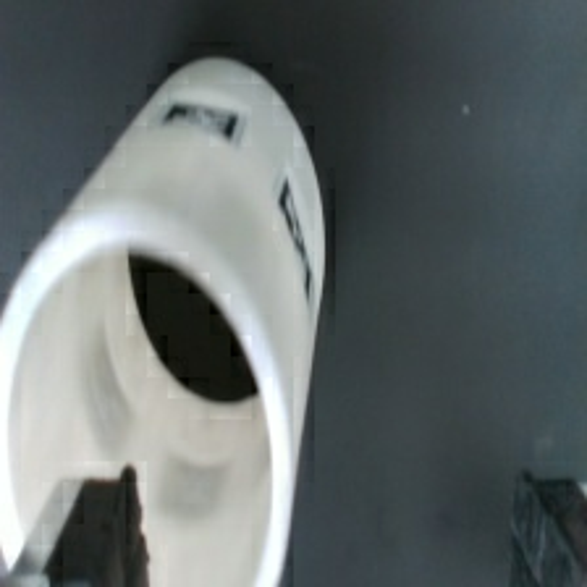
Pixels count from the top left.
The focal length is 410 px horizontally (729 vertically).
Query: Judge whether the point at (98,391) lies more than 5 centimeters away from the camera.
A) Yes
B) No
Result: A)
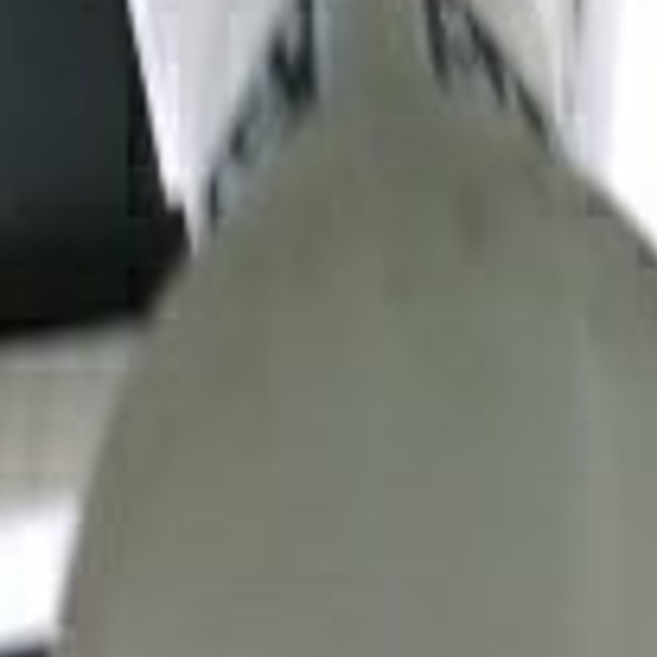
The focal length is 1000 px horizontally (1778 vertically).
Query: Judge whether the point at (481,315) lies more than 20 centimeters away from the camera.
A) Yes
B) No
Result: B)
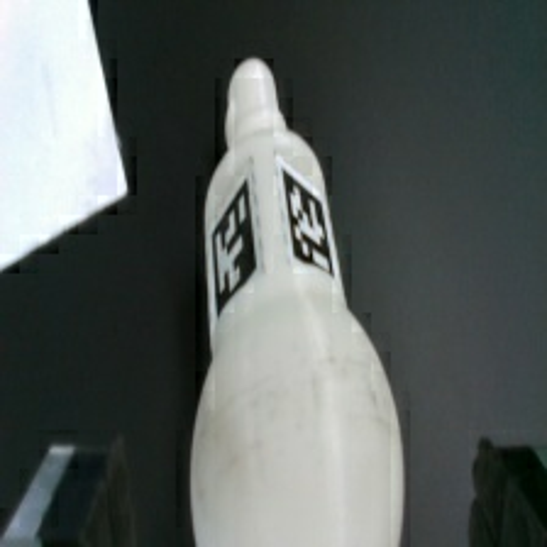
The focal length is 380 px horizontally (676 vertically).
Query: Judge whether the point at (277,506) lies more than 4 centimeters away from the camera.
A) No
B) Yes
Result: B)
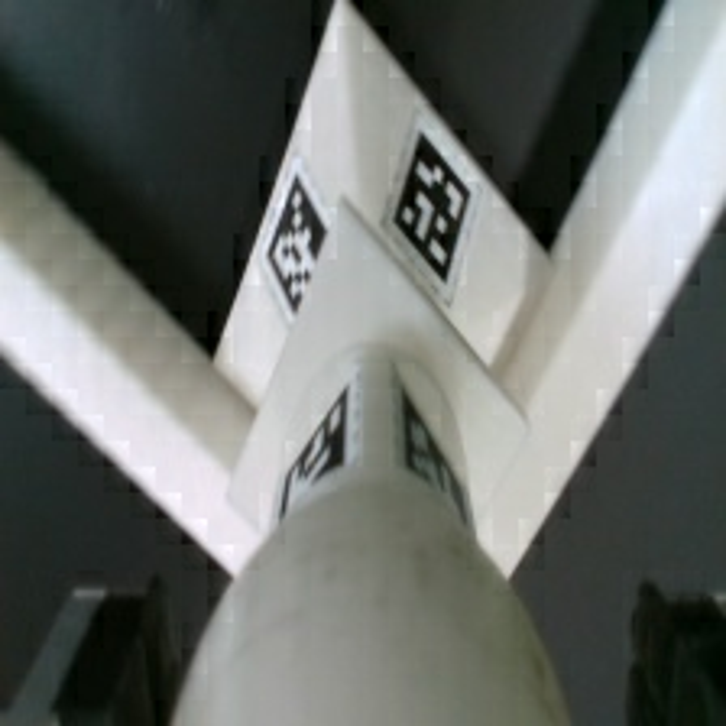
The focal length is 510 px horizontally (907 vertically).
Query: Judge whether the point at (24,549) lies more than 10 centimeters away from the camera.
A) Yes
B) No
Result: A)
